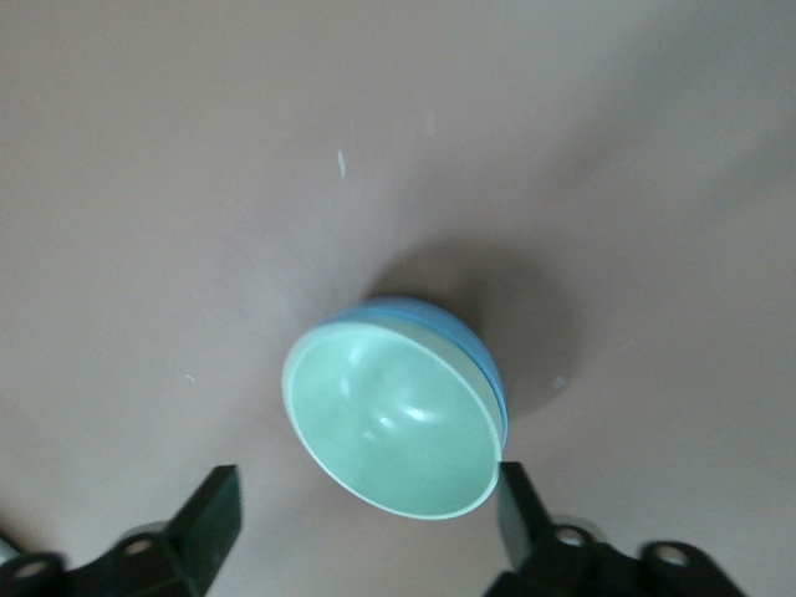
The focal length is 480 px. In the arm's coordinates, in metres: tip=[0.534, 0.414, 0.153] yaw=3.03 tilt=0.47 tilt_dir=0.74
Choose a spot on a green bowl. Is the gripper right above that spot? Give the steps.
Green bowl: pixel (391, 407)
Spot straight below the gripper: (438, 333)
Offset right in the image ≈ -0.034 m
Offset up in the image ≈ -0.070 m
Image right, in the arm's axes = (cos(yaw), sin(yaw)) = (cos(3.03), sin(3.03)) = (-0.994, 0.111)
Image up, in the arm's axes = (-sin(yaw), cos(yaw)) = (-0.111, -0.994)
Move = offset right · image right + offset up · image up = -0.034 · (-0.994, 0.111) + (-0.070) · (-0.111, -0.994) = (0.042, 0.066) m
Goal = tip + move = (0.534, 0.414) + (0.042, 0.066) = (0.576, 0.480) m
Distance to move = √(0.042² + 0.066²) = 0.078 m
Lined up (within 0.02 m)? 0.078 ≥ 0.02, so no
